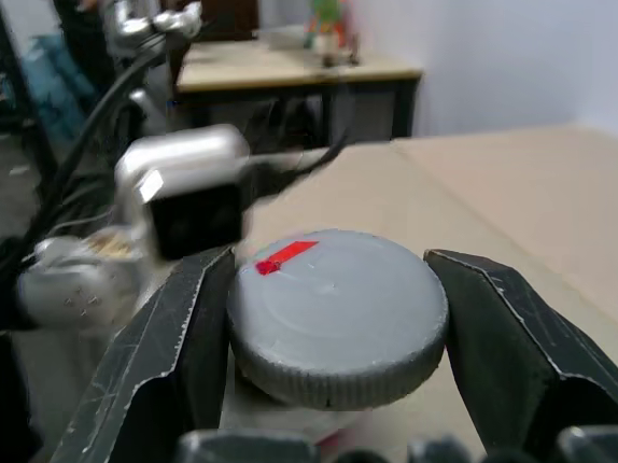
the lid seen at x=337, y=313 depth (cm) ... 8.4
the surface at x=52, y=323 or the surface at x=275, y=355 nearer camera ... surface at x=275, y=355
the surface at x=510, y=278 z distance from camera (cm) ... 7.8
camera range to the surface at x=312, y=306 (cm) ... 8.6
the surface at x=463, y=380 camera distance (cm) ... 8.4
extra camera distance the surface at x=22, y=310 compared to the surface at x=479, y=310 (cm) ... 17.8
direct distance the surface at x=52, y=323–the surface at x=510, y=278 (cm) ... 27.2
